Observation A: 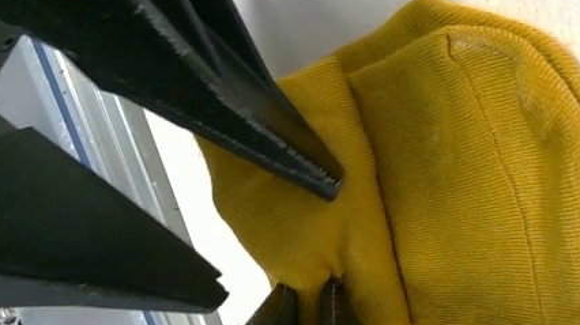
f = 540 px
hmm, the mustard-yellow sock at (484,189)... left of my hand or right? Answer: Right.
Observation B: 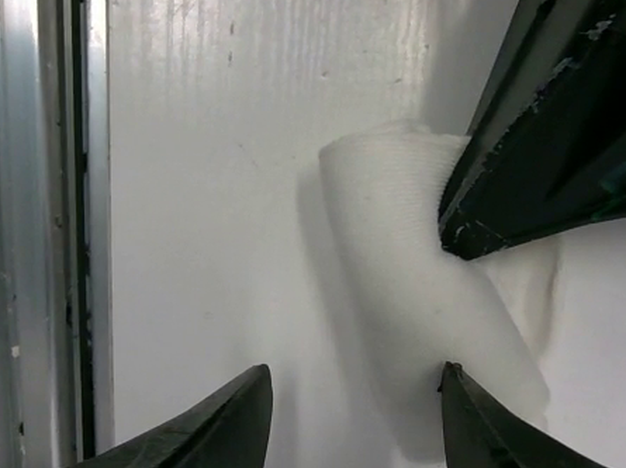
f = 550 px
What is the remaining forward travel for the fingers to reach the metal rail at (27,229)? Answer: 3.8 cm.
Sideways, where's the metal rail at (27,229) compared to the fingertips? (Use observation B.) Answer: 9.6 cm left.
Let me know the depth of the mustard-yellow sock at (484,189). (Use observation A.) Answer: 11.9 cm.
